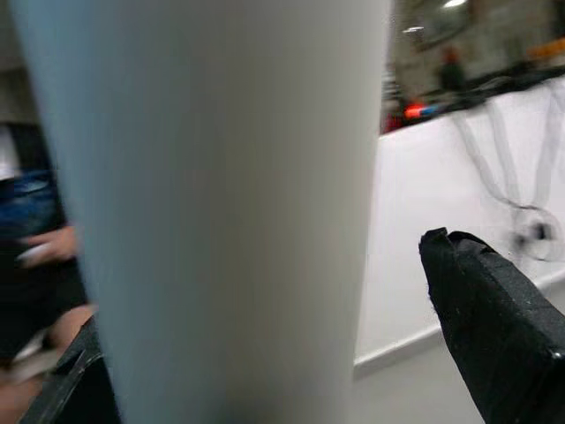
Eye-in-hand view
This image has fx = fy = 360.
> Is the surface at (x=448, y=314) out past 2.4 inches from the camera?
Yes.
> i need the depth for the surface at (x=105, y=66)
Use inches. Digits only.
2.6
> the surface at (x=244, y=255) vs the surface at (x=100, y=71), which is further away
surface at (x=100, y=71)
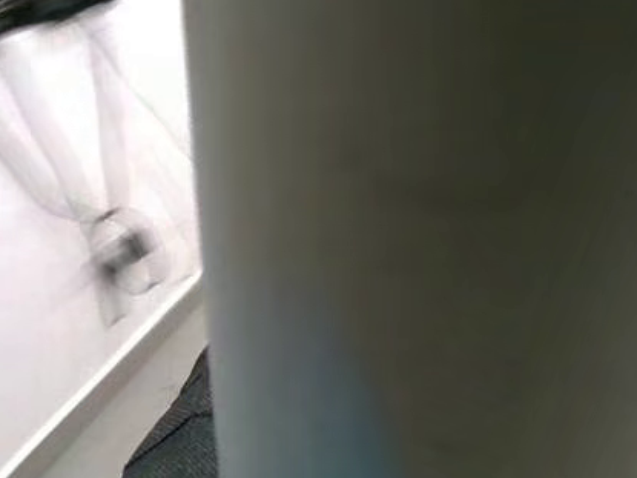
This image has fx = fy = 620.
> Is the surface at (x=333, y=192) out past 1 inch from the camera?
Yes.
> i need the depth for the surface at (x=495, y=311)
Use inches. Digits only.
1.8
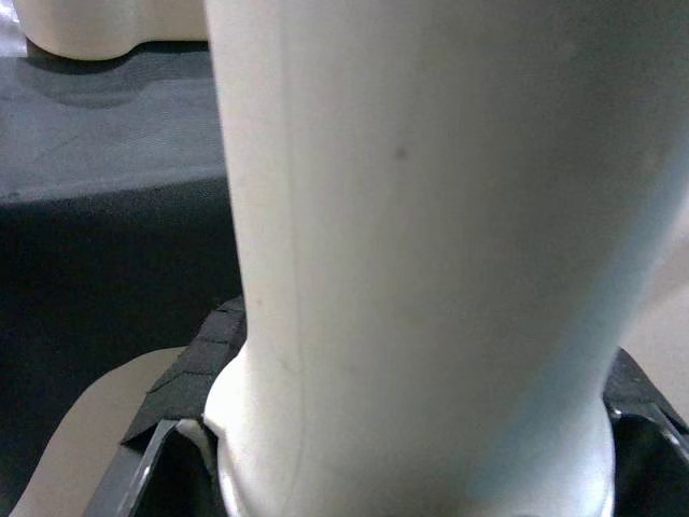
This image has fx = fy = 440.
> Is the surface at (x=155, y=307) out past 10 inches from the camera?
No.
> i need the depth for the surface at (x=425, y=152)
Use inches. Digits only.
2.0
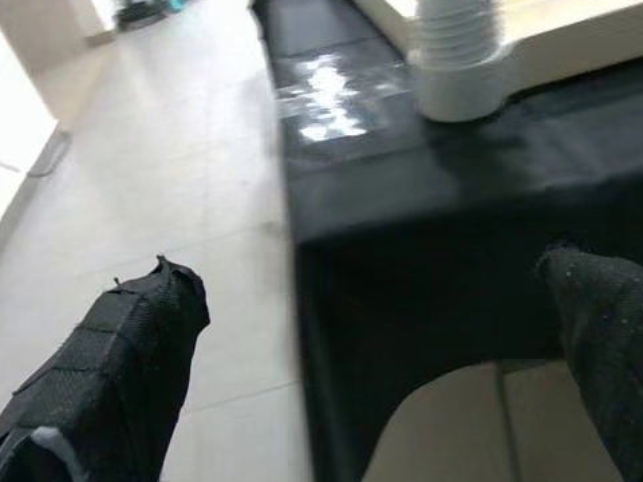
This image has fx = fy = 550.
> Is the surface at (x=640, y=63) out past 30 inches from the camera?
No.
> i need the depth for the surface at (x=638, y=343)
Use inches. Digits only.
2.9
